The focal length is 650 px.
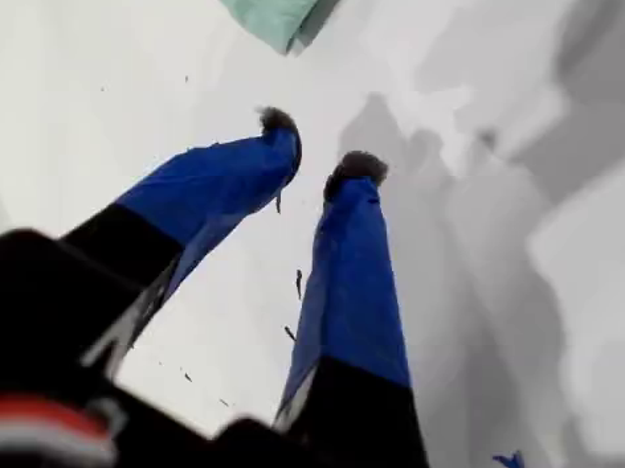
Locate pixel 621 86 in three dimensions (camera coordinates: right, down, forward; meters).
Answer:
(0.076, -0.037, 0.159)

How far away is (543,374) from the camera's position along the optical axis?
175 millimetres

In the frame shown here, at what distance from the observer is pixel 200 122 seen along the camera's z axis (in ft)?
0.757

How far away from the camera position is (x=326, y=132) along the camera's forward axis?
0.204m

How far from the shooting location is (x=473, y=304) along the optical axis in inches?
7.24

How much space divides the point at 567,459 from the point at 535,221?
6.4 cm

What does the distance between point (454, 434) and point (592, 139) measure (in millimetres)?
92

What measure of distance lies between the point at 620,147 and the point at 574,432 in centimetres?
7.6

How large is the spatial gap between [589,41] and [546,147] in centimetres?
2.8

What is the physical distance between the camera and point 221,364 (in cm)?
23.7

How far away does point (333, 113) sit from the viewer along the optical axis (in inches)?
7.95

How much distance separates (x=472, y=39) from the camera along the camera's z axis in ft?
0.580

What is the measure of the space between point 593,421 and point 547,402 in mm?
12

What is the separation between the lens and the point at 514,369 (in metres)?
0.179

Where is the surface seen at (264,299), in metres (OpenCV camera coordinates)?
(-0.017, 0.023, 0.224)

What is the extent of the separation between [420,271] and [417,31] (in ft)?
0.230

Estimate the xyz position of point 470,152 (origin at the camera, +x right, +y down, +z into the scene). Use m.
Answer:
(0.044, -0.023, 0.180)

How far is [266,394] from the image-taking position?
22.6cm
